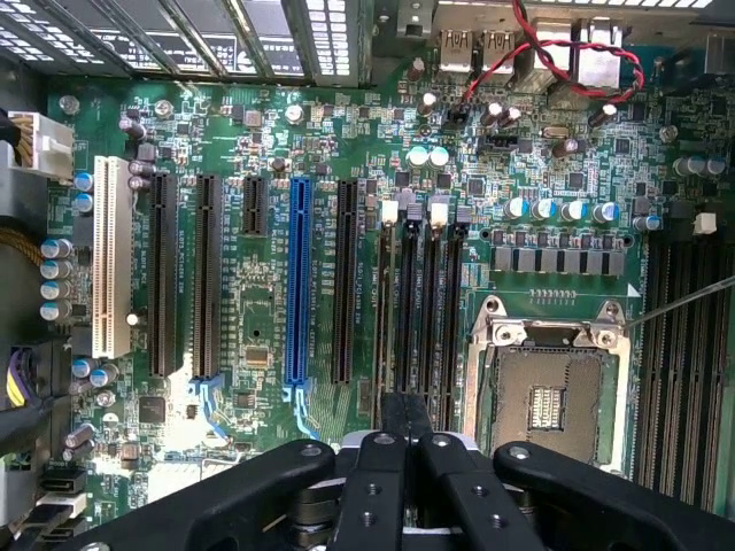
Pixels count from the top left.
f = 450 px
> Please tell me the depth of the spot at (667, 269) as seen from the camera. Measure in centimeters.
about 20.8 centimeters
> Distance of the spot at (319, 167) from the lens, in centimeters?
about 20.4 centimeters
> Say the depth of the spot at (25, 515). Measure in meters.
about 0.203 meters
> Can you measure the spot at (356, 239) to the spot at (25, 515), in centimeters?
about 19.6 centimeters
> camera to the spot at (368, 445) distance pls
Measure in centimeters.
about 11.0 centimeters
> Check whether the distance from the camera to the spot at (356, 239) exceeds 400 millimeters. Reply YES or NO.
NO
